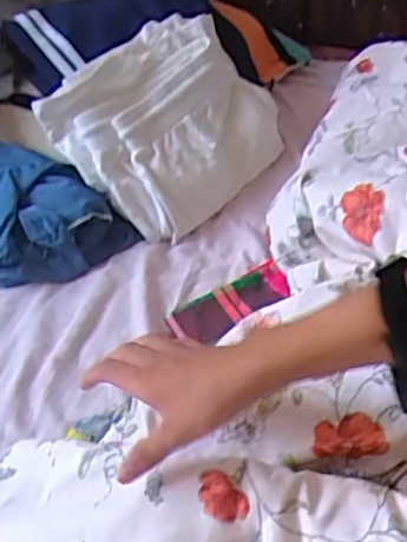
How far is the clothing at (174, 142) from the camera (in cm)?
81.7
